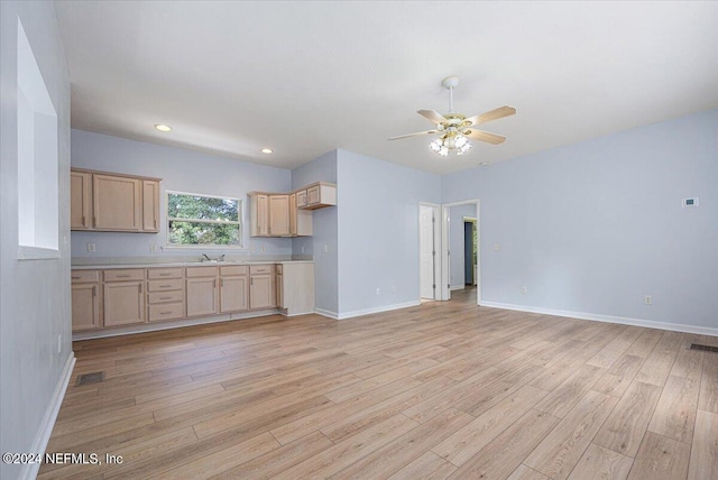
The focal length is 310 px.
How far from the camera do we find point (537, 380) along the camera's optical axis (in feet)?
8.38

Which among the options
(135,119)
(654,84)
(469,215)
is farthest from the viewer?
(469,215)

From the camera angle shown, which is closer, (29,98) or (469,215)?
(29,98)

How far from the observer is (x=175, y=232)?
505 cm

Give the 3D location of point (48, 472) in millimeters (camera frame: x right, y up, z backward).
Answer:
(-1536, -1153, -1524)

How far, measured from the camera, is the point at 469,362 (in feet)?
9.69

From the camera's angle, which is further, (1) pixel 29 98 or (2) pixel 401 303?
(2) pixel 401 303

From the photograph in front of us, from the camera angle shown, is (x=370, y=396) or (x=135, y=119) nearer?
(x=370, y=396)

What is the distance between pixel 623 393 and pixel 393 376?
173 centimetres

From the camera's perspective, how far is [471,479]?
1463mm

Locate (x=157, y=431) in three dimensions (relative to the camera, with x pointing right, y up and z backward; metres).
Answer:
(-1.22, -1.16, -1.86)

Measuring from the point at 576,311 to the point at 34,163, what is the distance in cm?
657

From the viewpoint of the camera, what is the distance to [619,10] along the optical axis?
2170 mm

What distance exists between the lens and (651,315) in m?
4.18

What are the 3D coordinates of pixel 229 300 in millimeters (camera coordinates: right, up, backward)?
(-2058, -953, -4891)

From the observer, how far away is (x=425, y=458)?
1.61 metres

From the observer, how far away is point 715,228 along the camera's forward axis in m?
3.74

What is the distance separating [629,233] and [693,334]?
1407 mm

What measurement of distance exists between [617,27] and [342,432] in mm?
3471

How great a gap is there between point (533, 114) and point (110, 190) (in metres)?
5.66

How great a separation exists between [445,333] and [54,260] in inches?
154

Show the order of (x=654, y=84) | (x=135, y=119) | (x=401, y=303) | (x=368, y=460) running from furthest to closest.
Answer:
1. (x=401, y=303)
2. (x=135, y=119)
3. (x=654, y=84)
4. (x=368, y=460)

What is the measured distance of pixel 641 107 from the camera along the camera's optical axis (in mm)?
3637
